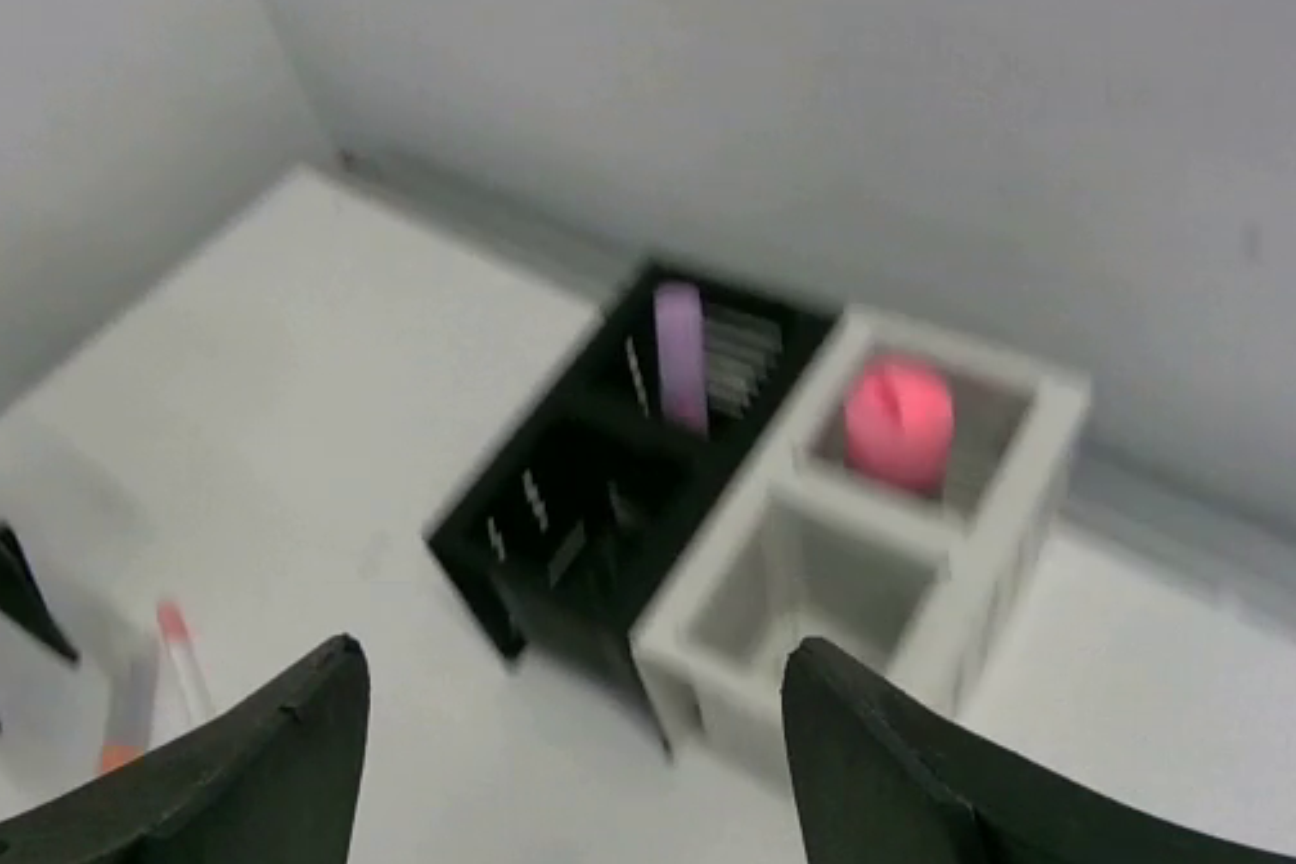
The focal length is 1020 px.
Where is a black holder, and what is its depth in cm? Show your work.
Position in the image: (572, 523)
Opposite edges: (516, 659), (706, 277)
Apparent size = √((706 - 516)² + (659 - 277)²) = 427 px
True size ≈ 22.0 cm
Distance from the camera = focal length × true size / apparent size = 1020 × 22.0 / 427 = 52.6 cm
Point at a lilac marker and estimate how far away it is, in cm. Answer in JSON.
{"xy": [682, 351], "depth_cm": 48.9}
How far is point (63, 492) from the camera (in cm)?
69.3
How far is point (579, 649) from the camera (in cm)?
46.3
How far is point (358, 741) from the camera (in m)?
0.141
